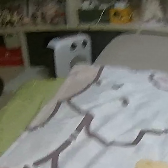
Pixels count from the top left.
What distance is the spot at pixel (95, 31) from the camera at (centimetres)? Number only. 127.2
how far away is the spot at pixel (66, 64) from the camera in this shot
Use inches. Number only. 46.0
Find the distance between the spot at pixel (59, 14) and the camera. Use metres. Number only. 1.321
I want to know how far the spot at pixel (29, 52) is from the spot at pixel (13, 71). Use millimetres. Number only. 155
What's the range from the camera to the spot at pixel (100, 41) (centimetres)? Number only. 126.1
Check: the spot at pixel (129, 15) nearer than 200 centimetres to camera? Yep
